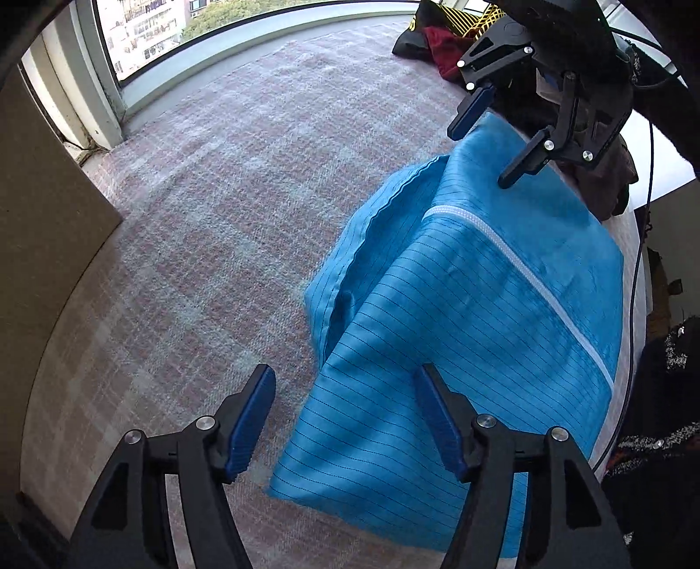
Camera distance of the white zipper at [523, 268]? 14.2cm
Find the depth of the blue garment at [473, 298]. 13.0cm
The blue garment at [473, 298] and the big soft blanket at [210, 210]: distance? 16.0cm
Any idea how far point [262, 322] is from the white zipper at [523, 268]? 15.8cm
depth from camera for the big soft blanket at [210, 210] 14.6cm
